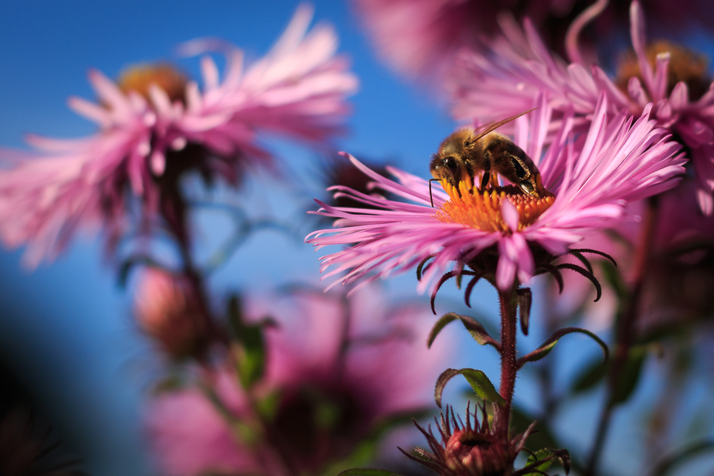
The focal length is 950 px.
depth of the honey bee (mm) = 113
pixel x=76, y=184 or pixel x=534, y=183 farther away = pixel x=76, y=184
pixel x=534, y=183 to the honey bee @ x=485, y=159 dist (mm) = 9
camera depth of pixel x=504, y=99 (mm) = 117
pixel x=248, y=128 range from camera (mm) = 152
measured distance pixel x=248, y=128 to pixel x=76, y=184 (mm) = 28
